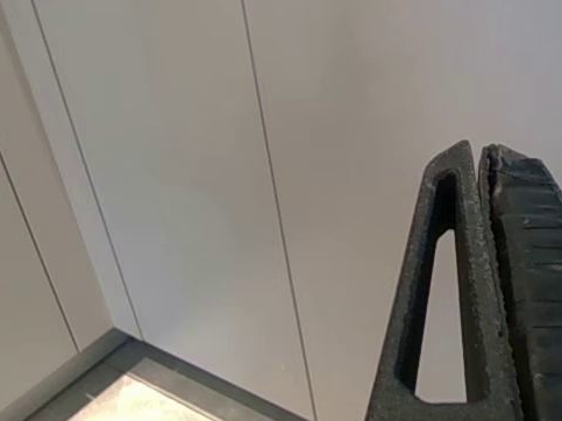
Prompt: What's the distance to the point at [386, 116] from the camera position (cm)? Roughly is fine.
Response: 61 centimetres or so.

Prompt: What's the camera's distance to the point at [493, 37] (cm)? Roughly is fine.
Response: Depth: 51 centimetres.

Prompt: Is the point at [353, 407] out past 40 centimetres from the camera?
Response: Yes.

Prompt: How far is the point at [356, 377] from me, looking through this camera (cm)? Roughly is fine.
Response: Around 82 centimetres.

